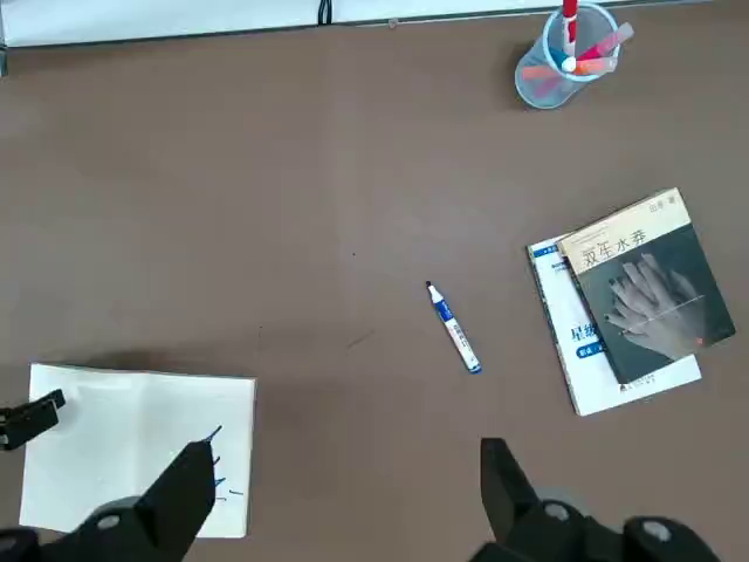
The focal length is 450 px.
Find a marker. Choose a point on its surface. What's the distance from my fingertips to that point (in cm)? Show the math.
Where the fingertips would meet: at (351, 441), depth ~ 15.6 cm
Marker: at (453, 328), depth ~ 59.6 cm
Ahead = object depth - fingertip depth = 59.6 - 15.6 = 44.0 cm
Right of the fingertips ~ 11.0 cm
Down from the fingertips ~ 0.5 cm
Straight-line distance = sqrt(ahead**2 + right**2 + down**2) = sqrt(44.0**2 + 11.0**2 + 0.5**2) = 45.4 cm
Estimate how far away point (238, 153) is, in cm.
60.0
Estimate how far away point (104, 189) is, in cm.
59.6
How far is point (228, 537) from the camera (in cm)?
60.2
